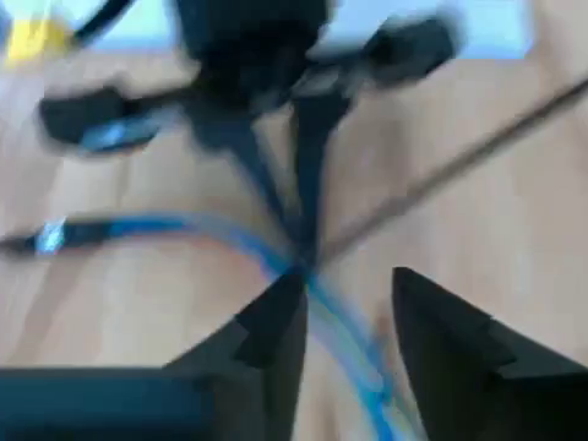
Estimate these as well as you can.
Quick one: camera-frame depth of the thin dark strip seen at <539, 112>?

I'd say 23.2 centimeters.

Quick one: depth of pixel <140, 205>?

I'd say 22.9 centimeters.

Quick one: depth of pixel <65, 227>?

I'd say 22.7 centimeters.

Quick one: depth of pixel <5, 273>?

I'd say 21.7 centimeters.

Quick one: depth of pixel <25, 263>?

I'd say 21.9 centimeters.

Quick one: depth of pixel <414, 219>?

I'd say 20.9 centimeters.

